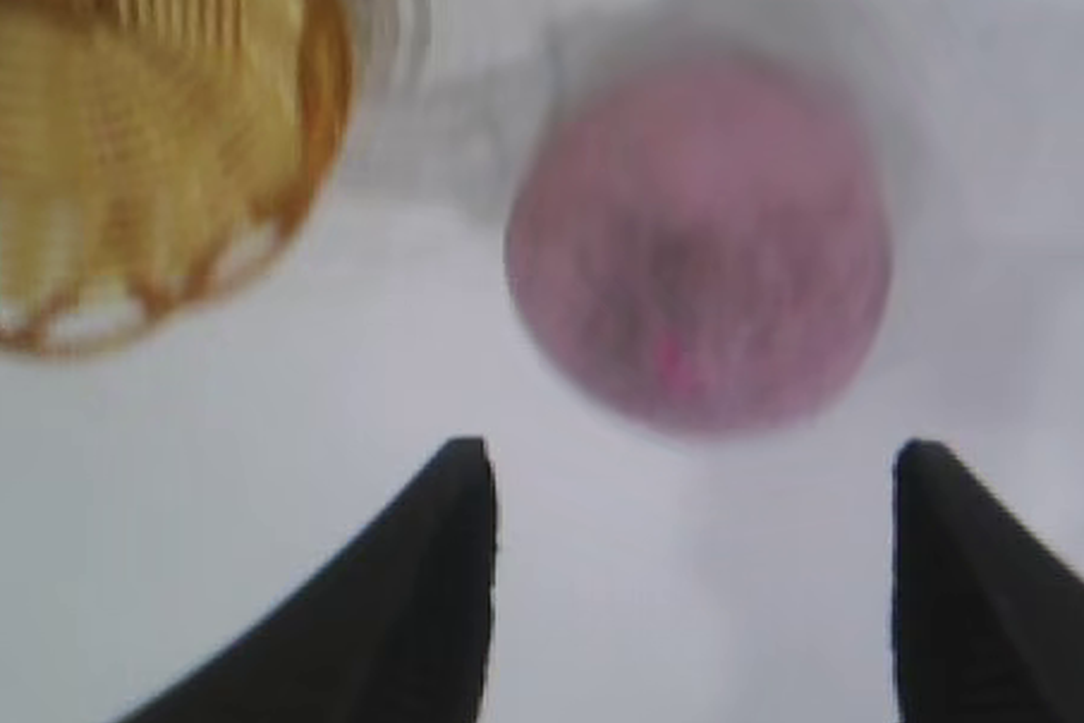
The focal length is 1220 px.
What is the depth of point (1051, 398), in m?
0.24
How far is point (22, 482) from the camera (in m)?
0.28
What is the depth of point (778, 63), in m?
0.21
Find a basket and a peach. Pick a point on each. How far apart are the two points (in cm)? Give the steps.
Basket: at (106, 25), depth ≈ 20.6 cm
Peach: at (697, 245), depth ≈ 18.7 cm
Gap in the image plane ≈ 10.5 cm
Depth gap = 20.6 - 18.7 = 1.9 cm
Straight-line distance = √(gap in the image plane² + depth gap²) = √(10.5² + 1.9²) = 10.7 cm
